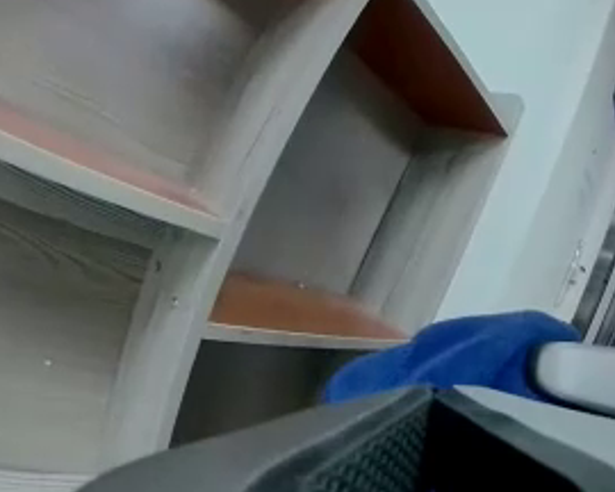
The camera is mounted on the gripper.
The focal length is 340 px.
So how far away from us is pixel <142, 103> in this picture, in metres? About 0.28 metres.
Find the distance between pixel <294, 101> and pixel <550, 58>. Measure in metres. About 0.69 metres.
Is pixel <367, 128> located more distant from the camera compared to pixel <550, 58>? True or false? False.
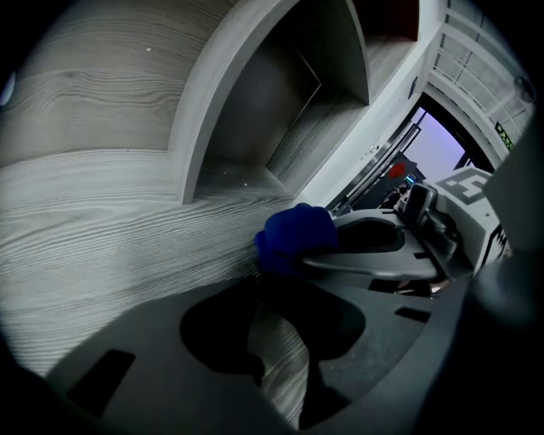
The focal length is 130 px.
So how far away from us is pixel <165, 204> in this picture, in metres? About 0.11 metres.
Find the distance between pixel <192, 173> and pixel <164, 144>. Measure in metres. About 0.13 metres.
Is pixel <167, 274> located more distant from the camera compared to pixel <192, 173>? True or false? False.
